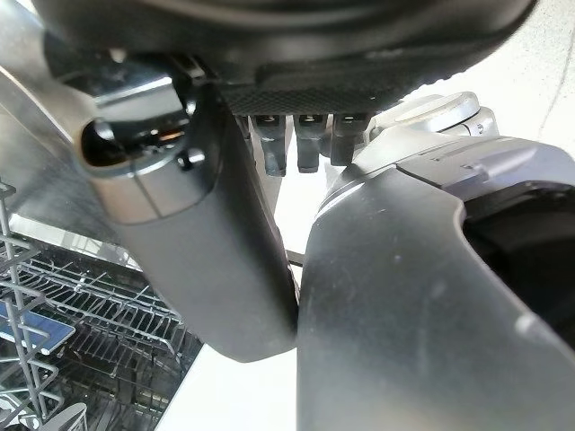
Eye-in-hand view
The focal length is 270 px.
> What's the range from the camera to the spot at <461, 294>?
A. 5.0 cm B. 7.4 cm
A
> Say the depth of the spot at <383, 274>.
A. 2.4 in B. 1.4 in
A
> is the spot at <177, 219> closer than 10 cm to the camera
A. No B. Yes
B
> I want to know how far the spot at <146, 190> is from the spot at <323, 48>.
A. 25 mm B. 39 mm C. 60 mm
B
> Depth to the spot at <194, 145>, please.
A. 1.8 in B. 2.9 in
A
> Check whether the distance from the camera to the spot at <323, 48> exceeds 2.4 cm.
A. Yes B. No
A
